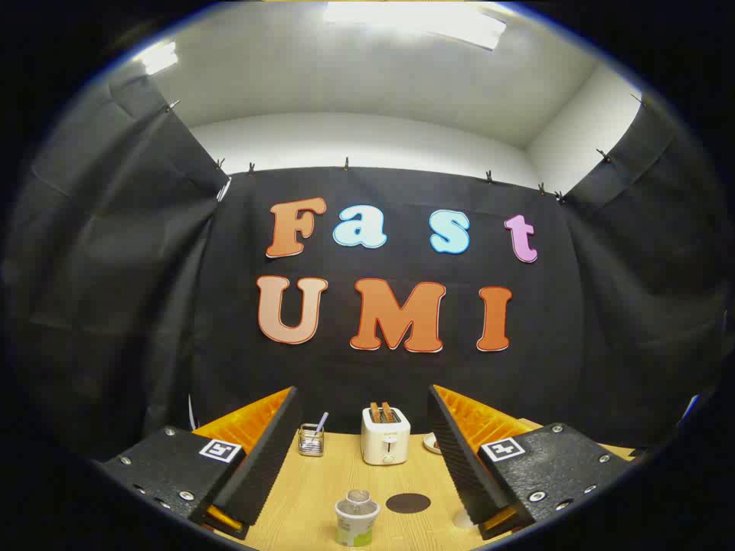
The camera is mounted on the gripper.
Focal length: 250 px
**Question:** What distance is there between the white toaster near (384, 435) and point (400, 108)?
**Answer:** approximately 3135 mm

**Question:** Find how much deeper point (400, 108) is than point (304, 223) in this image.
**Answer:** approximately 1124 mm

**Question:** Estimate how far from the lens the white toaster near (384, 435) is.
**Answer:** approximately 511 mm

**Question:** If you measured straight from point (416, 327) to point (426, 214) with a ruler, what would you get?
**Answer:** approximately 588 mm

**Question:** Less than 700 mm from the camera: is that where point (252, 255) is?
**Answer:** no

